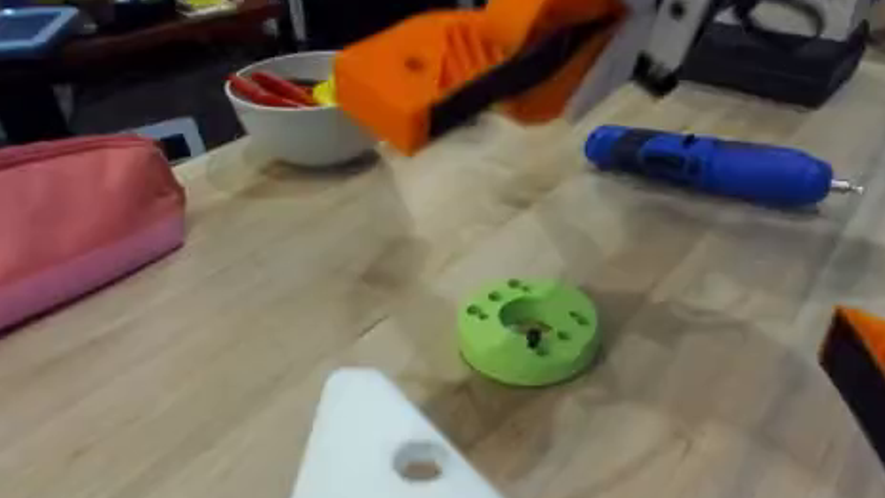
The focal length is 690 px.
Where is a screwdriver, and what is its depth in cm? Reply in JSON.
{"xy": [712, 161], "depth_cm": 57.3}
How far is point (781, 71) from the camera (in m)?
0.74
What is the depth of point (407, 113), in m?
0.23
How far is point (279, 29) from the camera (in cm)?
300.2
